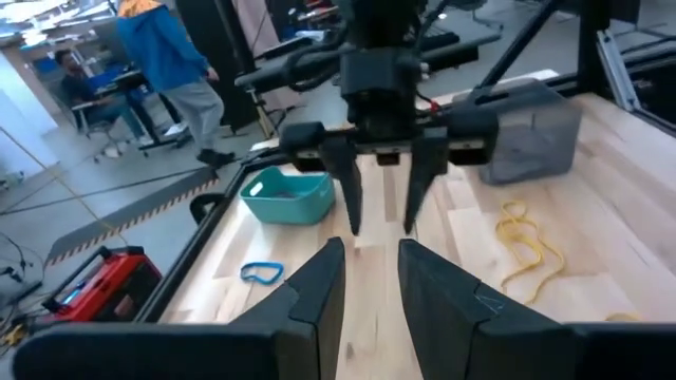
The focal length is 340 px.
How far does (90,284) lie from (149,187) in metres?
2.232

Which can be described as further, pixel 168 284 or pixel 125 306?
pixel 125 306

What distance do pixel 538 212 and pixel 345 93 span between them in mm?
309

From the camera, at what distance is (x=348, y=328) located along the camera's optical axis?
0.364 metres

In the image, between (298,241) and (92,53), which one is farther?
(92,53)

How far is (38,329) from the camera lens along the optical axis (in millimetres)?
1309

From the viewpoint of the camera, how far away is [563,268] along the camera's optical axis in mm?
347

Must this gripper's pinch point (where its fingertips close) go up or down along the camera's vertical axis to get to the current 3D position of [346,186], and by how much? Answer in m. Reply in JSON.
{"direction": "up", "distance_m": 0.025}

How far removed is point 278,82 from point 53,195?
15.007ft

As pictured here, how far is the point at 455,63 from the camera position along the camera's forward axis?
999 mm

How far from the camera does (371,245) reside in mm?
464

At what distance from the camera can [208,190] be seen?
9.848 ft

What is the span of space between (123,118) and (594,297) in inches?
211.53

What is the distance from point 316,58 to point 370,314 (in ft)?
2.805

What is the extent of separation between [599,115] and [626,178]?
19.8cm

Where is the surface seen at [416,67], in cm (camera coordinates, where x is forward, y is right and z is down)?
(25.0, 5.5, -9.2)

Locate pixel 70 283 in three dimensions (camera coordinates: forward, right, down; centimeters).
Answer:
(156.0, -124.7, 41.5)

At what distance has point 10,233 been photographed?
3437 mm

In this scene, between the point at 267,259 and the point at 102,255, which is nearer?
the point at 267,259

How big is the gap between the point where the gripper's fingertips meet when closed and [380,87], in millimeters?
172

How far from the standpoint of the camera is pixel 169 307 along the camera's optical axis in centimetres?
47.8

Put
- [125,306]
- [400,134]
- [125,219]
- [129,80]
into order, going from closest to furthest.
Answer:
1. [400,134]
2. [125,306]
3. [125,219]
4. [129,80]

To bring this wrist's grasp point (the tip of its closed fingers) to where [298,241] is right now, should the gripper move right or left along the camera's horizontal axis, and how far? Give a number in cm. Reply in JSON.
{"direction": "left", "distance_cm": 7.5}

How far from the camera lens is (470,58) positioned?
39.00 inches

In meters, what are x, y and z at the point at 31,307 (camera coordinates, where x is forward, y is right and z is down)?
(2.232, -2.040, 0.753)

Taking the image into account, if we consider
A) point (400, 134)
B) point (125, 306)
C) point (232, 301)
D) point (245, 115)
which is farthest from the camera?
point (245, 115)

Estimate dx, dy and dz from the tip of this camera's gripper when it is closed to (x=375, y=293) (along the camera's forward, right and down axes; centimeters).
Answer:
(28.3, 3.0, 9.6)
